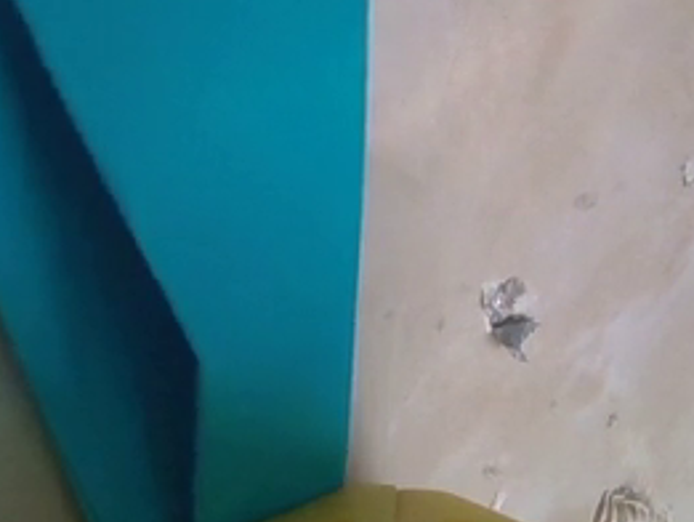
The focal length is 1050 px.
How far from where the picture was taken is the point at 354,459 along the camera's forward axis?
97 millimetres

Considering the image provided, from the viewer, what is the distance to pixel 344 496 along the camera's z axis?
0.090 metres

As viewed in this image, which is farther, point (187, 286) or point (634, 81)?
point (634, 81)

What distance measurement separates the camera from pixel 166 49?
0.231ft

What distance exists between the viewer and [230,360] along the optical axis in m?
0.080

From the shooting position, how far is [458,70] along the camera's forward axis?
0.314ft

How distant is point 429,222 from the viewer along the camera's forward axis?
97 millimetres

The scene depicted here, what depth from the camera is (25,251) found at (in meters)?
0.068

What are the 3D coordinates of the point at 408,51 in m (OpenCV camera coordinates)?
(0.005, -0.018, 0.091)

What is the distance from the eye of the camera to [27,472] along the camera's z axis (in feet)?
0.244

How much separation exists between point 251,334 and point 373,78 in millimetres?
24

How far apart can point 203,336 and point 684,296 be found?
0.076 m

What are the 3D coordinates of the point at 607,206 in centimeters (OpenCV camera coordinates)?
(2.9, -0.6, 11.7)

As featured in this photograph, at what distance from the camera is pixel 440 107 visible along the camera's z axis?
0.312 feet

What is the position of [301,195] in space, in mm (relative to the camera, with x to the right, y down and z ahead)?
(-3, -5, 81)

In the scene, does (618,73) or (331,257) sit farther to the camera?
(618,73)

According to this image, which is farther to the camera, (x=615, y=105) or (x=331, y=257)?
(x=615, y=105)
